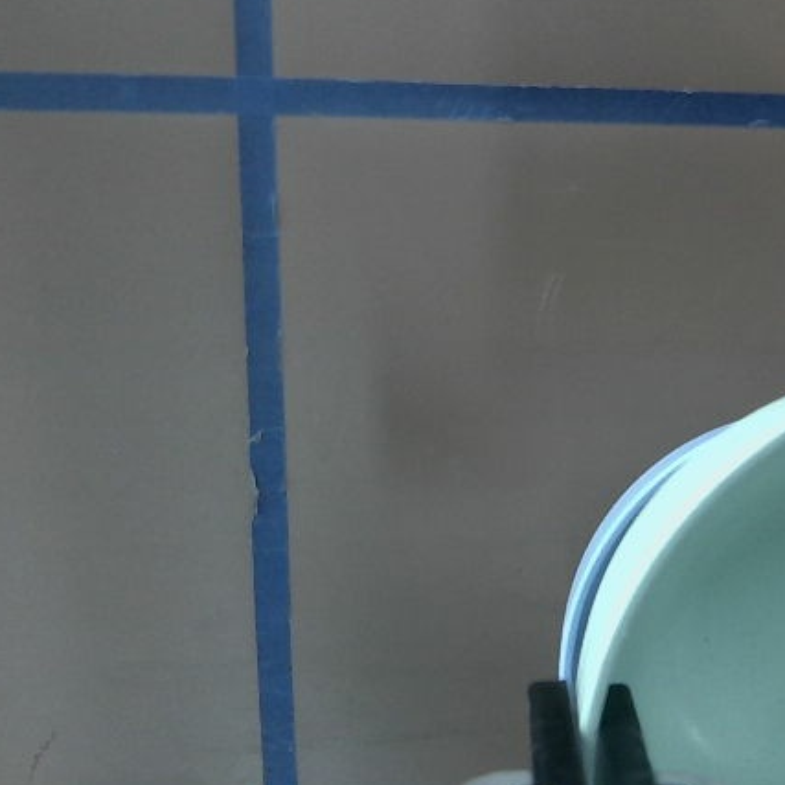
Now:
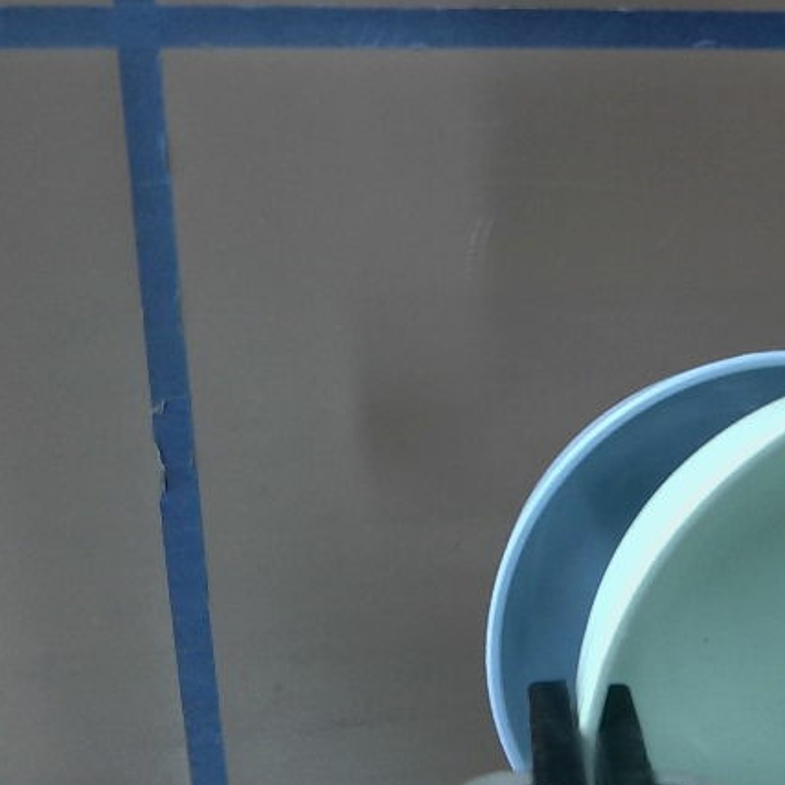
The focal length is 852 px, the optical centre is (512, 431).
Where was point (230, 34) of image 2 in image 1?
[338, 104]
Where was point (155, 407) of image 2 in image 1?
[253, 437]
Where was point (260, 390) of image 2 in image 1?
[347, 424]
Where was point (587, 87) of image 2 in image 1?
[653, 159]
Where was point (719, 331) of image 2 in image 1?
[766, 381]
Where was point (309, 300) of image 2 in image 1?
[396, 343]
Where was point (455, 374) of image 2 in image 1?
[524, 413]
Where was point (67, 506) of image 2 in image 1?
[166, 525]
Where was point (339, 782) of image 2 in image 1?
out of view
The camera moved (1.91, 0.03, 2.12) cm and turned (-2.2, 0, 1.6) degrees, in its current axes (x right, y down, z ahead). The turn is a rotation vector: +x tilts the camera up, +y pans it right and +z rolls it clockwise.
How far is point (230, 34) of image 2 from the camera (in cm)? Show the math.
Same point in image 1: (338, 104)
Lens distortion: small
Corrected for the turn = (338, 104) rotated by (2.2, 0, -1.6) degrees = (326, 71)
Disparity in x = 326 − 230 = 96 px
Pixels from centre = 326 − 512 = -186 px
Depth = (focal length × move right − pixels from centre × move ahead) ÷ disparity = (852 × 1.91 − (-186) × 2.12) ÷ 96 = (1627.32 − (-394.32)) ÷ 96 = 2021.64 ÷ 96 = 21.1 cm
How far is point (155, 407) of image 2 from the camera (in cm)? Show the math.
Same point in image 1: (253, 437)
Lens distortion: small
Corrected for the turn = (253, 437) rotated by (2.2, 0, -1.6) degrees = (253, 412)
Disparity in x = 253 − 155 = 98 px
Pixels from centre = 253 − 512 = -259 px
Depth = (focal length × move right − pixels from centre × move ahead) ÷ disparity = (852 × 1.91 − (-259) × 2.12) ÷ 98 = (1627.32 − (-549.08)) ÷ 98 = 2176.4 ÷ 98 = 22.2 cm
